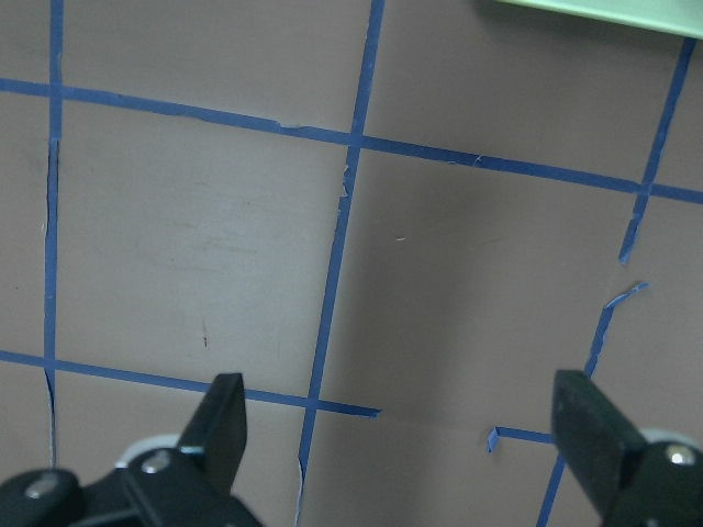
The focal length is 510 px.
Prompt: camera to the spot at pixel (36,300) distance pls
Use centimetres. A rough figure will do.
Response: That's 44 cm.

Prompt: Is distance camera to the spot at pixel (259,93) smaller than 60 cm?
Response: yes

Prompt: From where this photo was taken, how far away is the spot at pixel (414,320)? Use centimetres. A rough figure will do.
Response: Roughly 45 cm from the viewpoint.

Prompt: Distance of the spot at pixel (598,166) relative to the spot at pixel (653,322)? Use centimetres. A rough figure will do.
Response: Around 15 cm, point to point.

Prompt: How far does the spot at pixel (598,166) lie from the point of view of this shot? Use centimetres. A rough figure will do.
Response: Roughly 41 cm from the viewpoint.

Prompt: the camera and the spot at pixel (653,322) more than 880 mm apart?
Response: no

